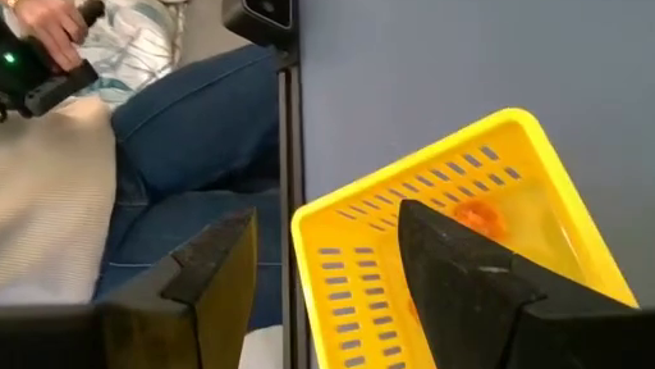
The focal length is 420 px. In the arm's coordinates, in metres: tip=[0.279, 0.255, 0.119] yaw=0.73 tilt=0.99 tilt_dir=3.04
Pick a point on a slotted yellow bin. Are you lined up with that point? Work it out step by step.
Slotted yellow bin: at (486, 176)
Spot straight below the gripper: (501, 247)
Offset right in the picture ≈ 0.006 m (measured parallel to the ground, though from here the point appears left of the landing spot)
Offset up in the picture ≈ 0.028 m
Picture right, in the arm's axes = (cos(yaw), sin(yaw)) = (cos(0.73), sin(0.73)) = (0.745, 0.667)
Picture up, in the arm's axes = (-sin(yaw), cos(yaw)) = (-0.667, 0.745)
Move = offset right × picture right + offset up × picture up = 0.006 × (0.745, 0.667) + 0.028 × (-0.667, 0.745) = (-0.014, 0.025) m
New position = tip + move = (0.279, 0.255) + (-0.014, 0.025) = (0.265, 0.280) m
Distance to move = √((-0.014)² + 0.025²) = 0.029 m
Lined up (within 0.02 m)? 0.029 ≥ 0.02, so no
